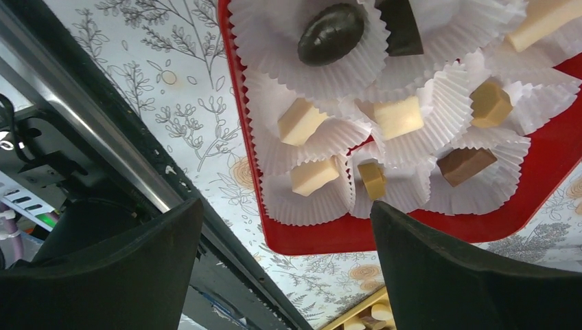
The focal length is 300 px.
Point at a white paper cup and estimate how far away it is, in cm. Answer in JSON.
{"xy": [270, 22], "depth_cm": 14.9}
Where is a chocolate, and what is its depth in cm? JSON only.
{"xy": [334, 30], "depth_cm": 14.7}
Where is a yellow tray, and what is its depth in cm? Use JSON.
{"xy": [379, 297], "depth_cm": 39.2}
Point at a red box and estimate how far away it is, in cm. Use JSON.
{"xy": [344, 235], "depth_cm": 22.8}
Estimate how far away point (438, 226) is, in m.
0.230
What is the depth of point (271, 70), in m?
0.156
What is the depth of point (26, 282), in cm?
5.0
